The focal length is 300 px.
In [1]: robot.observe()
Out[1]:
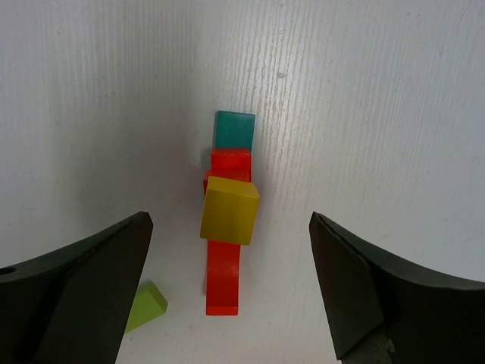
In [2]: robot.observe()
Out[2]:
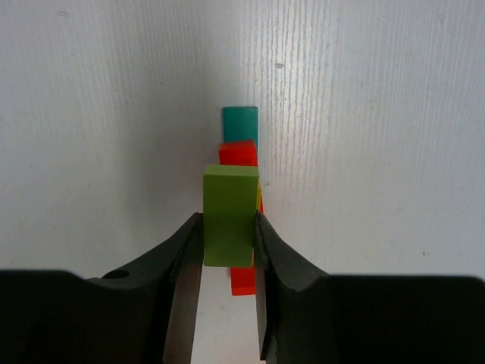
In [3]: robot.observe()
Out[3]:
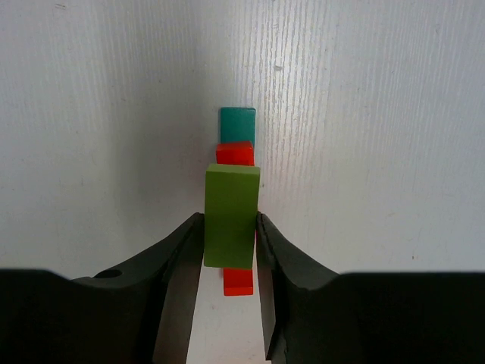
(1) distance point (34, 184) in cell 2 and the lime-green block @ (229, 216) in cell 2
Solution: Roughly 19.1 centimetres.
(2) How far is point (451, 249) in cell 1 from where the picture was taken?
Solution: Roughly 25.7 centimetres.
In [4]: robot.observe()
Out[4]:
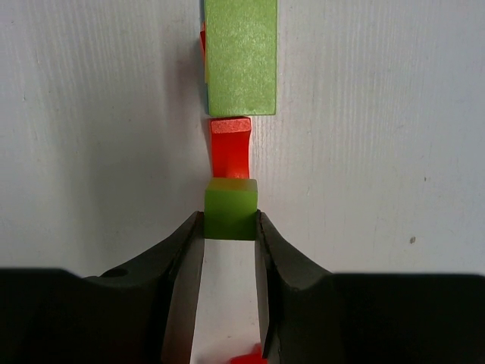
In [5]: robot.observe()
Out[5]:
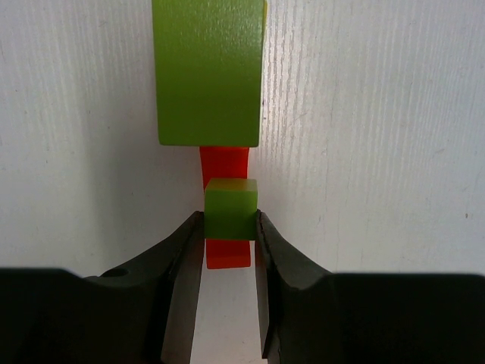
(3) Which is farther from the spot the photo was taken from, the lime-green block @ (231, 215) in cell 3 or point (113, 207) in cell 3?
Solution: Point (113, 207) in cell 3.
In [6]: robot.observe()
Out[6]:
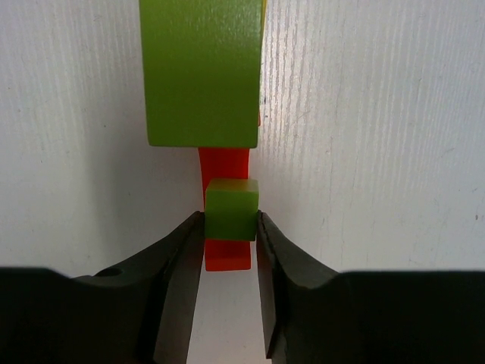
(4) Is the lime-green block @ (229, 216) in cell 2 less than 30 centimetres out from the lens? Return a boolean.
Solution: True
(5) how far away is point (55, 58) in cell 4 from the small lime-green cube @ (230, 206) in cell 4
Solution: Roughly 14.2 centimetres.
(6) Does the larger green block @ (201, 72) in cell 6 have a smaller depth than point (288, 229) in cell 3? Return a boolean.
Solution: True
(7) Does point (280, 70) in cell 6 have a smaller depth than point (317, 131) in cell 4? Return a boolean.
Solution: True
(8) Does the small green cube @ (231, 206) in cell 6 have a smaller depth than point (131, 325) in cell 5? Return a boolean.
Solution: False
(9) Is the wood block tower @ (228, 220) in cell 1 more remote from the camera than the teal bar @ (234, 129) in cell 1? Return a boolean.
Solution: False
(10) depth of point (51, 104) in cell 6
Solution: Roughly 15.3 centimetres.
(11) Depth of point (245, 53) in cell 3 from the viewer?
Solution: Roughly 21.0 centimetres.
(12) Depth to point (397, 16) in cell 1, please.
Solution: Roughly 20.2 centimetres.
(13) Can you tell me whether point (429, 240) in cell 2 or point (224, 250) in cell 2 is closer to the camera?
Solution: Point (224, 250) in cell 2.
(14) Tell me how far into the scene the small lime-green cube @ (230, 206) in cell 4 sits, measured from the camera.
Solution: Roughly 14.0 centimetres.
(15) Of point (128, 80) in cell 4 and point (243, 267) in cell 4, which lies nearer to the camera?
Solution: Point (128, 80) in cell 4.
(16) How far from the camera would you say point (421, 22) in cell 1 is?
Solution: Roughly 20.4 centimetres.
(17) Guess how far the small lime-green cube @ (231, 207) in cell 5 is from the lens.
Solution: Roughly 13.9 centimetres.
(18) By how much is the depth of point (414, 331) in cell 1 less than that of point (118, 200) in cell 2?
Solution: 18.2 centimetres.
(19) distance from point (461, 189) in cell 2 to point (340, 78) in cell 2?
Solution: Roughly 14.2 centimetres.
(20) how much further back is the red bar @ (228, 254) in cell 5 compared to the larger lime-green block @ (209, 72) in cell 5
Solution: Roughly 9.7 centimetres.
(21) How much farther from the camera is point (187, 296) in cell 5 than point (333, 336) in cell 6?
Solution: 5.3 centimetres.
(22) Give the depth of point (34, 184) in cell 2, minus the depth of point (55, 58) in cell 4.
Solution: 6.3 centimetres.
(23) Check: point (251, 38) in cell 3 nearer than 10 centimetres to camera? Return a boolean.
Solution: False
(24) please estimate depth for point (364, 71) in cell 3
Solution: Roughly 21.7 centimetres.
